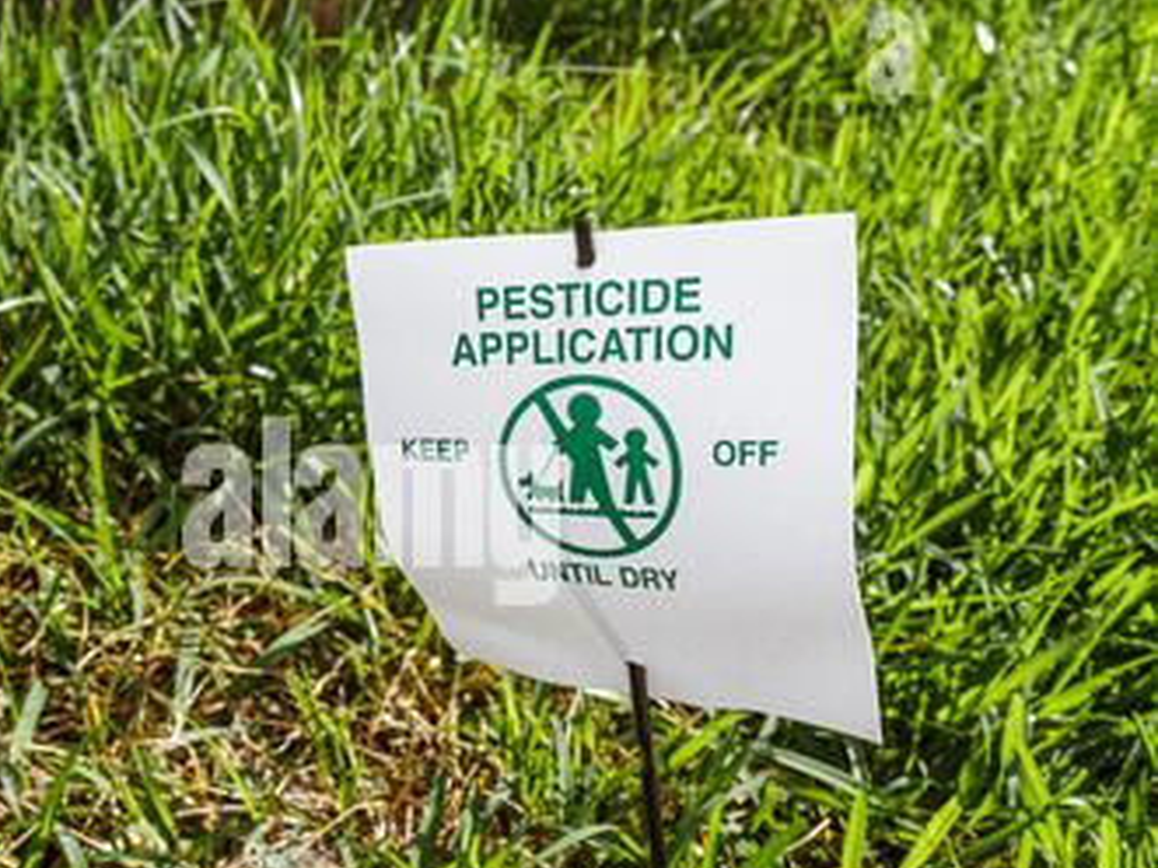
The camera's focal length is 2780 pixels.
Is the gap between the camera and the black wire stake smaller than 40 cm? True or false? false
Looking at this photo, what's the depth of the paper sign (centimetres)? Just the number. 66.2
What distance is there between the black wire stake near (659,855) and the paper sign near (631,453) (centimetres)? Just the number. 11.2
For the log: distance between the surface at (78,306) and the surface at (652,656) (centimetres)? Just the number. 29.9
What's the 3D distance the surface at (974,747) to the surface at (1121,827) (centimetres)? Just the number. 4.6
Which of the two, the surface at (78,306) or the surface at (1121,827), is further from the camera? surface at (78,306)
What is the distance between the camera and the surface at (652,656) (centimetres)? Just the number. 68.5
